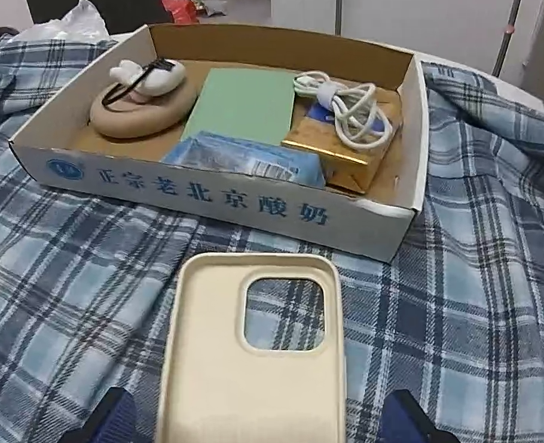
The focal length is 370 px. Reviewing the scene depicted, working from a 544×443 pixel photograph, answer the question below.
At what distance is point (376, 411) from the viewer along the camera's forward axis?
0.428ft

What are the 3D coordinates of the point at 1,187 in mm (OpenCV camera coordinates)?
(-204, -37, 226)

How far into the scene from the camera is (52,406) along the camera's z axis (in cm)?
12.6

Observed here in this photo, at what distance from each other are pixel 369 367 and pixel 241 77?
229mm

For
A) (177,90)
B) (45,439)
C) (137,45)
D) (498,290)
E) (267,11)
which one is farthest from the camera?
(267,11)

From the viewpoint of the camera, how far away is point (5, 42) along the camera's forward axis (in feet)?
0.931

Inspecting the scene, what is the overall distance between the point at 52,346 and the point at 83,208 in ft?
0.293

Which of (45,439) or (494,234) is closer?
(45,439)

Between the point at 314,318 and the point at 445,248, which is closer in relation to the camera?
the point at 314,318

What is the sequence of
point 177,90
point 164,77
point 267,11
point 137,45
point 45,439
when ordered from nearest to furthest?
1. point 45,439
2. point 164,77
3. point 177,90
4. point 137,45
5. point 267,11

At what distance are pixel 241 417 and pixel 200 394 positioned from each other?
1.9 centimetres

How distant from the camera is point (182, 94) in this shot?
0.812 ft

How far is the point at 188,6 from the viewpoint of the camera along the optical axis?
6.984 feet

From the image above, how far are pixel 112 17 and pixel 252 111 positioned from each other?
946 mm

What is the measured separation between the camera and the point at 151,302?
6.30 inches

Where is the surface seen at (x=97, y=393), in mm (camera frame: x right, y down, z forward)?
(-74, 70, 130)

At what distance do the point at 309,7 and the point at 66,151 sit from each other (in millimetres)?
1272

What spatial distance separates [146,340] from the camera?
0.487 feet

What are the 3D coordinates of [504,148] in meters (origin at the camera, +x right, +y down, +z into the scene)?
(0.167, -0.061, 0.226)

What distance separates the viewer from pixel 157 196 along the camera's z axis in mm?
187

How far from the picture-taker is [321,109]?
9.02 inches

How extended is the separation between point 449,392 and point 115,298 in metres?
0.161

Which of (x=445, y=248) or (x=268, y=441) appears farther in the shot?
(x=445, y=248)
